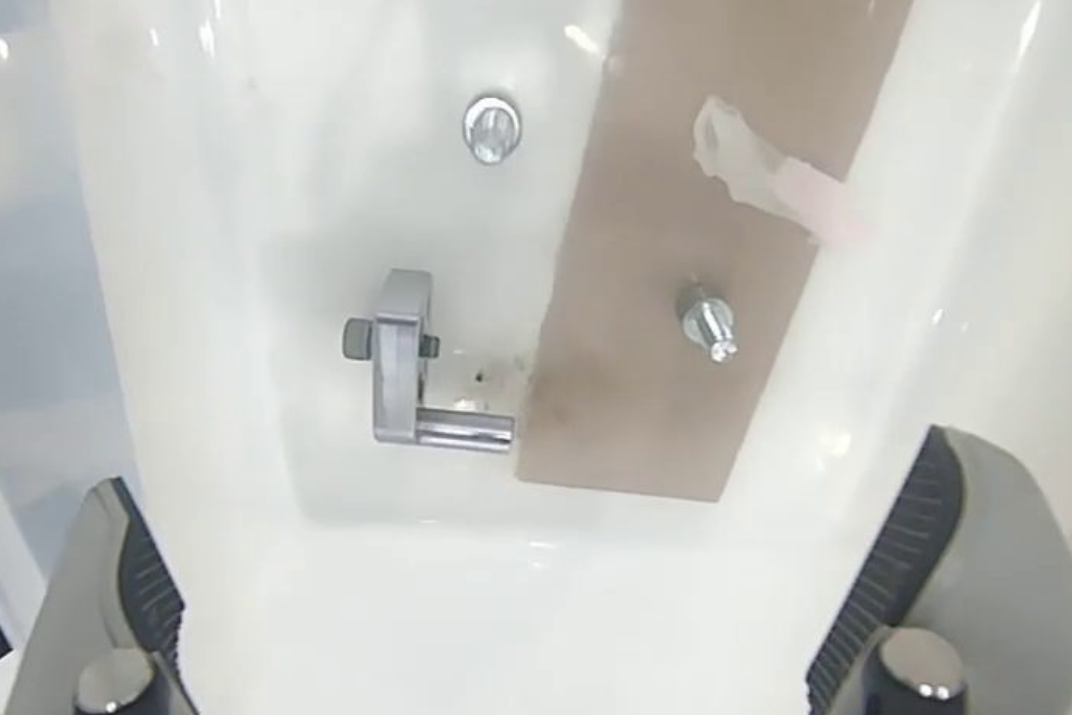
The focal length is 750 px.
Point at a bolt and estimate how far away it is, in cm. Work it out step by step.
Location: (712, 320)
Edge pixels: (683, 288), (733, 355)
Apparent size = √((733 - 683)² + (355 - 288)²) = 84 px
Actual size ≈ 2.1 cm
Depth = focal length · actual size / apparent size = 750 · 2.1 / 84 = 18.8 cm
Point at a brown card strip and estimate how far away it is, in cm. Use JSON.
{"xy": [762, 39], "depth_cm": 15.3}
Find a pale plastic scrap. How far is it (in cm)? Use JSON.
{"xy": [766, 171], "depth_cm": 16.9}
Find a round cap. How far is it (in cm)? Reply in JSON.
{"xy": [490, 122], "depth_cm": 16.1}
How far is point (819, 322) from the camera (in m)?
0.191
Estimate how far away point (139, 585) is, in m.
0.101
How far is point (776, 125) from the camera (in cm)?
16.3
